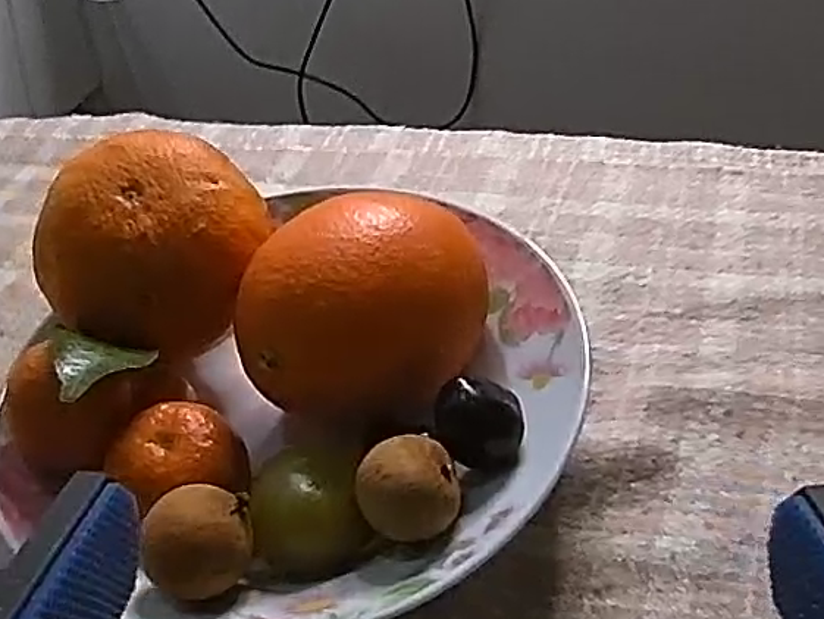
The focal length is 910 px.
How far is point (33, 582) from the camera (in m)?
0.086
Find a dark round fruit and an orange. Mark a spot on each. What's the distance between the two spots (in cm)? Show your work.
Dark round fruit: at (478, 416), depth ≈ 22.2 cm
Orange: at (363, 303), depth ≈ 22.6 cm
Difference in the image plane ≈ 4.0 cm
Depth difference = 22.6 - 22.2 = 0.4 cm
Distance = √(difference in the image plane² + depth difference²) = √(4.0² + 0.4²) = 4.0 cm
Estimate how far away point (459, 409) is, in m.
0.223
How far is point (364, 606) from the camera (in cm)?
18.7
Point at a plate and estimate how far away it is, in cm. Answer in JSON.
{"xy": [533, 343], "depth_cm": 25.5}
